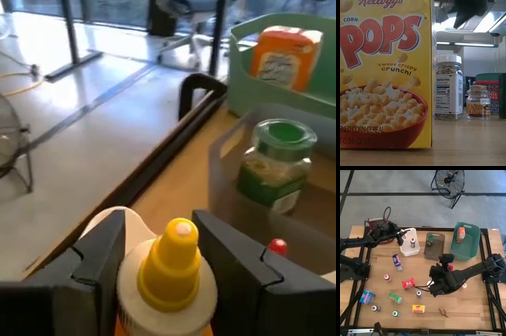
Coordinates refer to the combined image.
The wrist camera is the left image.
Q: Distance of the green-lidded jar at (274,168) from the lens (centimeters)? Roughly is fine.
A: 25 cm
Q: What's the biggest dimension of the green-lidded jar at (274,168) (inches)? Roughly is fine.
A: 3 in
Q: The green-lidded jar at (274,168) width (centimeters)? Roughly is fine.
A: 5 cm
